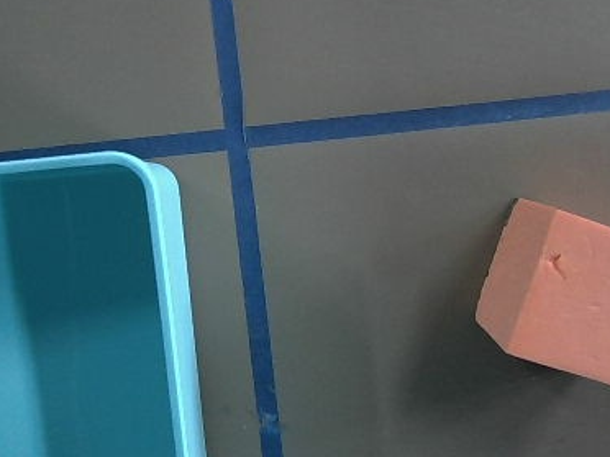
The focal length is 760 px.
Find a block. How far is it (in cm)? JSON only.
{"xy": [582, 298], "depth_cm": 30.1}
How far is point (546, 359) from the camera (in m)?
0.303
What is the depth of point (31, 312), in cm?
35.4
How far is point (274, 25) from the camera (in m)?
0.346
